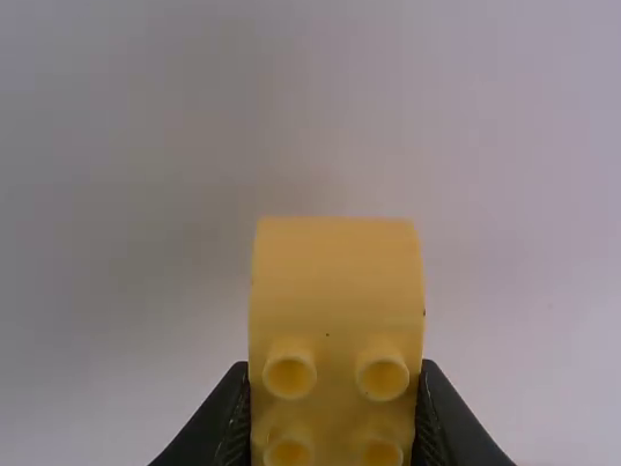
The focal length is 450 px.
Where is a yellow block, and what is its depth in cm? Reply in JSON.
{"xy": [337, 316], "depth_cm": 8.3}
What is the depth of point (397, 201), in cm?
13.1
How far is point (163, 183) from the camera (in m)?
0.117
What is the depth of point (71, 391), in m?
0.127
